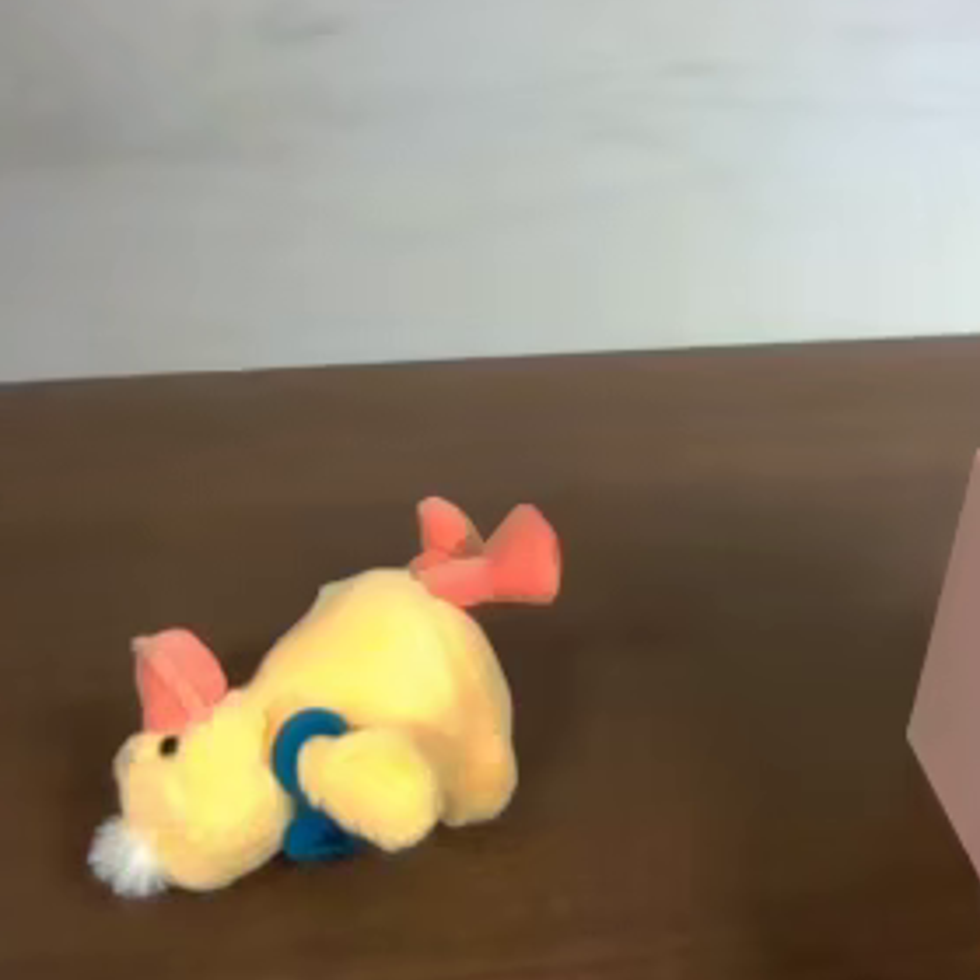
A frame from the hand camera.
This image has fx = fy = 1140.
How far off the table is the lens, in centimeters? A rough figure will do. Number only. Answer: 25
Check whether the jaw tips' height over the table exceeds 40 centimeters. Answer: no
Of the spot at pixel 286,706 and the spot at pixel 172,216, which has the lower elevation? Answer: spot at pixel 286,706
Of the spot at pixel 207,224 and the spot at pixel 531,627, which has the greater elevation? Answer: spot at pixel 207,224
